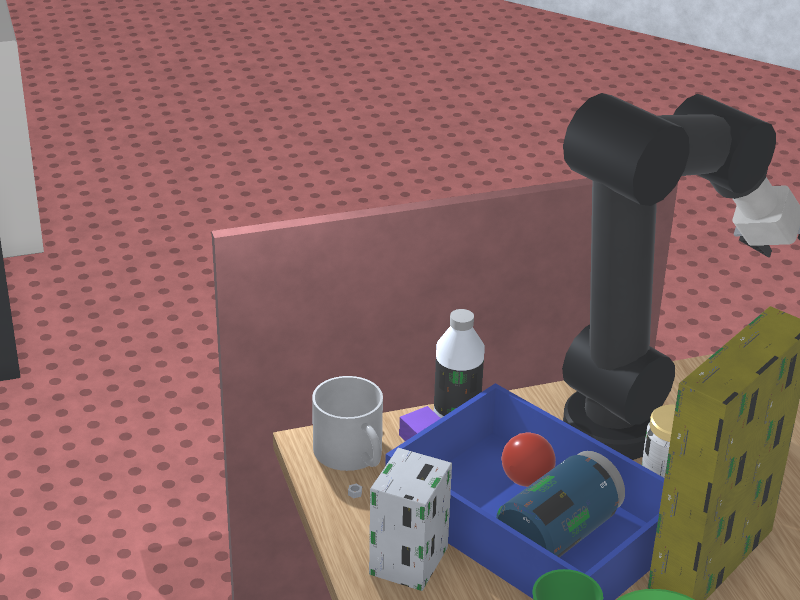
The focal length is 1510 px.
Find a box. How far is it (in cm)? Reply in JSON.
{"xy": [727, 456], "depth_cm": 157.6}
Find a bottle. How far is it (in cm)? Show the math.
Location: (458, 364)
Edge pixels: (457, 407), (462, 309)
Size in the image = sqrt((462 - 457)^2 + (407 - 309)^2) = 98 px
Physical size: about 13.1 cm
Distance from the camera = focal length * physical size / size in the image = 1510 * 13.1 / 98 = 201.8 cm
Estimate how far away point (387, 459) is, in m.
1.793
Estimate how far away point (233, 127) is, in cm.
429.1
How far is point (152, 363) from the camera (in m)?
3.334
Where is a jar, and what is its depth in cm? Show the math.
Location: (566, 502)
Edge pixels: (543, 476), (588, 534)
Size in the image = sqrt((588 - 543)^2 + (534 - 476)^2) = 73 px
Physical size: about 8.4 cm
Distance from the camera = focal length * physical size / size in the image = 1510 * 8.4 / 73 = 173.8 cm
